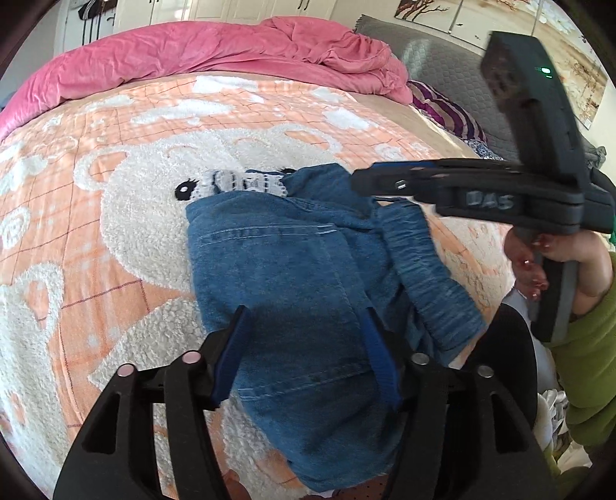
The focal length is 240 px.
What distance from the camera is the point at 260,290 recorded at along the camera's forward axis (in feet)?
0.40

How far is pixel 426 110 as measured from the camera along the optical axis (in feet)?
3.06

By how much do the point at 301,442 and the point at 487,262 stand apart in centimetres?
32.0

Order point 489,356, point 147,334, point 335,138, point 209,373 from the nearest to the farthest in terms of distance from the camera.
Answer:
point 209,373 < point 147,334 < point 489,356 < point 335,138

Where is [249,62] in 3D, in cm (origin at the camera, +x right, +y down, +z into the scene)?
(-17.8, -61.1, 55.5)

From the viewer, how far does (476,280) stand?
230 millimetres

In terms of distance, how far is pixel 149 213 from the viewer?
0.17 m

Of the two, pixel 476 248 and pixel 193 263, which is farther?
pixel 476 248

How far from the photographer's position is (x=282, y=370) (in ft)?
0.33

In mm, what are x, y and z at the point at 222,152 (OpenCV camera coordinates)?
(-98, -120, 251)

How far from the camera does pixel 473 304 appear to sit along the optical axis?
0.349ft

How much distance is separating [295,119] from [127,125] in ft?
0.93

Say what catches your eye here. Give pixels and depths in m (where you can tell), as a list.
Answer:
- crumpled pink duvet [216,50]
- grey headboard [435,73]: 1.039 m
- white lace hem [246,182]
- orange bear blanket [115,215]: 0.157 m

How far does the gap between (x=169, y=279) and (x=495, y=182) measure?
0.19m

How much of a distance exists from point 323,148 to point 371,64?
2.442 feet

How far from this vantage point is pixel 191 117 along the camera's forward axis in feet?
0.96

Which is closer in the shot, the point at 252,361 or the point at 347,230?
the point at 252,361

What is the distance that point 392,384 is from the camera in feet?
0.22
